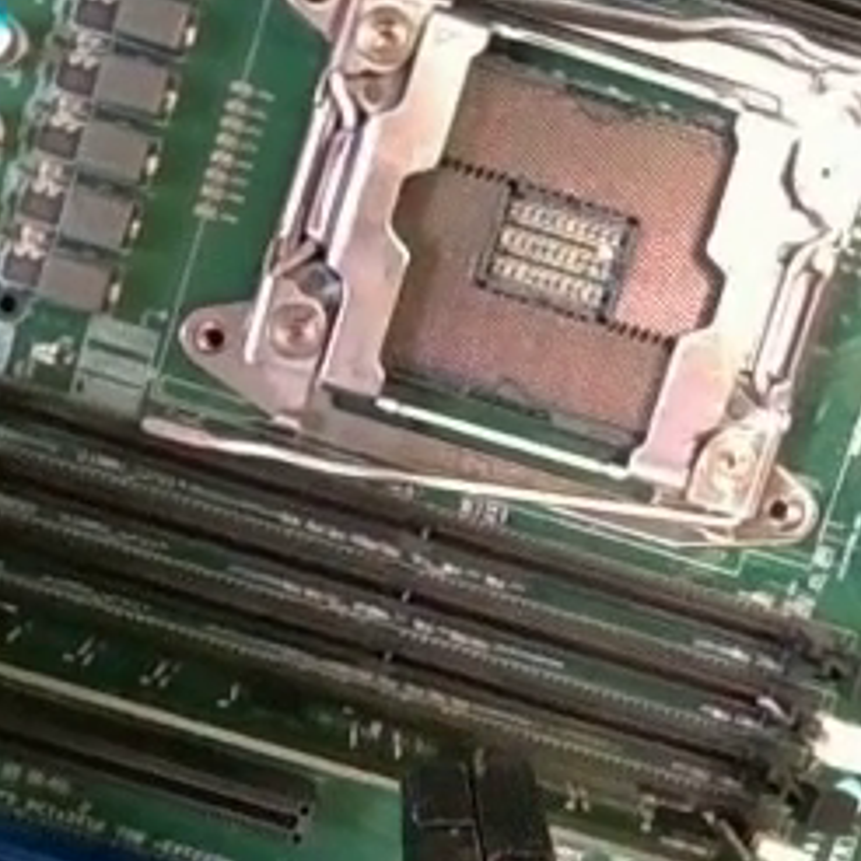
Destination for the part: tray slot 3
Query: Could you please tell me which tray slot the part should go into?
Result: The part should go into tray slot 3.
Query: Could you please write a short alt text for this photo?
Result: Close-up of a green circuit board with an empty CPU socket and a row of long dark slots.
Query: Before I do anything, I need to know how wide the empty cpu socket at pixel (526,236) is. I need it in metres. Use a full sentence.
Result: The real-world width of the empty cpu socket at pixel (526,236) is close to 0.051 meters.
Query: Guess how far the empty cpu socket at pixel (526,236) is from the lens. I need it in metres. Use a full sentence.
Result: The camera sees the empty cpu socket at pixel (526,236) at a depth of 0.212 meters.
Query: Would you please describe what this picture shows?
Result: The picture shows a tilted, slightly blurry view of a green computer motherboard, with a metal-framed processor socket that has no chip in it, dark parallel slots below it and grey blocky components at the upper left.
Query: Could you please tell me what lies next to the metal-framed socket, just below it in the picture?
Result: A group of long, dark, parallel slots lies next to the socket, just below it.
